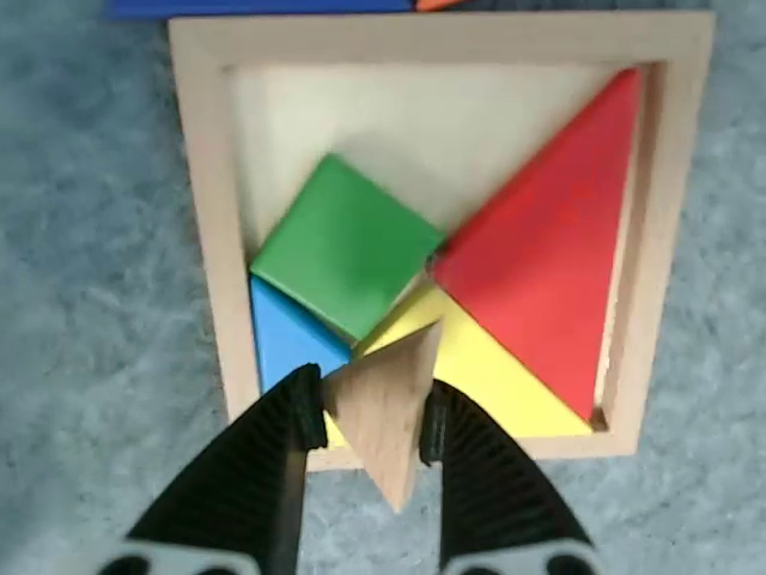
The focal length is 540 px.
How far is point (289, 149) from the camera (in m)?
0.13
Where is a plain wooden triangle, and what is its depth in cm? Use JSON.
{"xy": [376, 395], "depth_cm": 11.2}
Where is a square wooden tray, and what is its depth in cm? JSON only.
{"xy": [666, 42], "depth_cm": 12.4}
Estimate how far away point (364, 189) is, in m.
0.13
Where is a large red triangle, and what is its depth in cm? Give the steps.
Position in the image: (524, 266)
Edges: (465, 222), (615, 245)
Size in the image = √((615 - 465)² + (245 - 222)²) = 152 px
True size ≈ 3.9 cm
Distance from the camera = focal length · true size / size in the image = 540 · 3.9 / 152 = 13.9 cm
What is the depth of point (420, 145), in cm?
13.4
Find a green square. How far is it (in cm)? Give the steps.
Position in the image: (347, 248)
Edges: (289, 209), (401, 290)
Size in the image = √((401 - 289)² + (290 - 209)²) = 138 px
True size ≈ 3.5 cm
Distance from the camera = focal length · true size / size in the image = 540 · 3.5 / 138 = 13.7 cm
